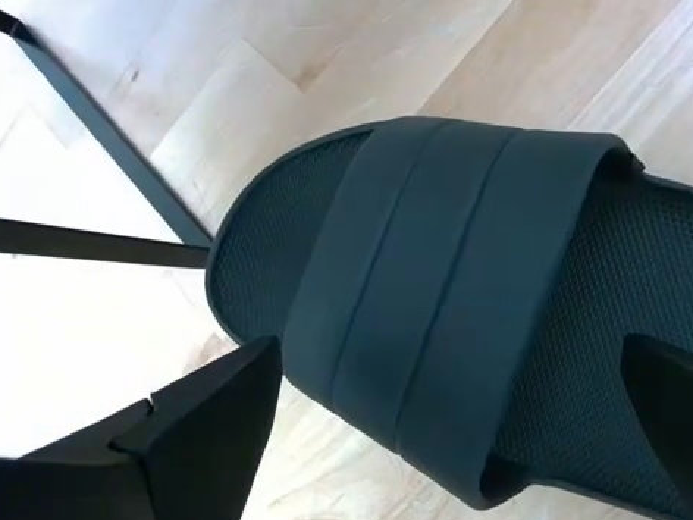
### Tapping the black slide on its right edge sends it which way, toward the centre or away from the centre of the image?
toward the centre

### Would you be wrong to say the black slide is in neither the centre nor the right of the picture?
yes

